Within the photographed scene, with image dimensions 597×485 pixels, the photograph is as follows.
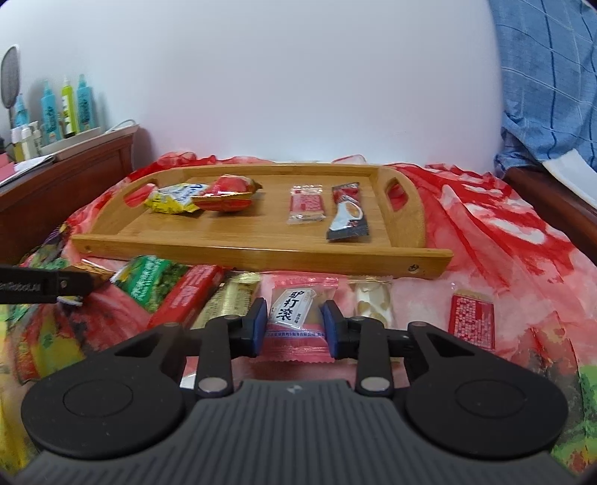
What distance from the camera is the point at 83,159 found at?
1.480 ft

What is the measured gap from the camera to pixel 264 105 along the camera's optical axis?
2.003 ft

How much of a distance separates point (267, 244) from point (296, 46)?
0.546 m

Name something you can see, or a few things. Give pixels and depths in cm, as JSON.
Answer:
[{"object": "wooden tray", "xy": [261, 254], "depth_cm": 21.2}, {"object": "pink candy packet", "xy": [297, 317], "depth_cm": 13.5}]

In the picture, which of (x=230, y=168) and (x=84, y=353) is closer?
(x=84, y=353)

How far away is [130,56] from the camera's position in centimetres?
56.0

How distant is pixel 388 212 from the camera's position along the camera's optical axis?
0.285 m

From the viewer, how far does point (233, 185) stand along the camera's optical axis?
295mm

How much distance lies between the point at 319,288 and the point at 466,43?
0.689 metres

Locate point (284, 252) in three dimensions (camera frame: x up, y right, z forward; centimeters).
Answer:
(-1.0, -0.8, 20.8)

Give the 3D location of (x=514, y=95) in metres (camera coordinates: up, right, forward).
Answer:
(0.320, 0.491, 0.415)

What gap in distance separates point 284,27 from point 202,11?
0.224 m

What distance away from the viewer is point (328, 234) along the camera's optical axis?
0.811 feet

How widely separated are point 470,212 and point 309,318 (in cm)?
30.1

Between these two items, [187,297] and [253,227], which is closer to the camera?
[187,297]

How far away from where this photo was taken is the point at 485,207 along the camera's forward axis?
1.120 feet

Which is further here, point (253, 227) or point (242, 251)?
point (253, 227)

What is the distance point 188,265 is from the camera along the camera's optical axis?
0.228 m
